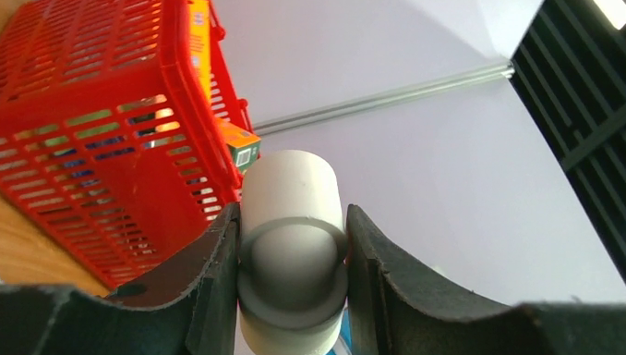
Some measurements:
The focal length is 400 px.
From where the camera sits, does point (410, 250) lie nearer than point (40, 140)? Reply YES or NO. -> NO
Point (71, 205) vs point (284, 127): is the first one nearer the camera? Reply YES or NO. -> YES
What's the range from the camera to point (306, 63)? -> 881 millimetres
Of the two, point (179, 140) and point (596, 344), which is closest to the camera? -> point (596, 344)
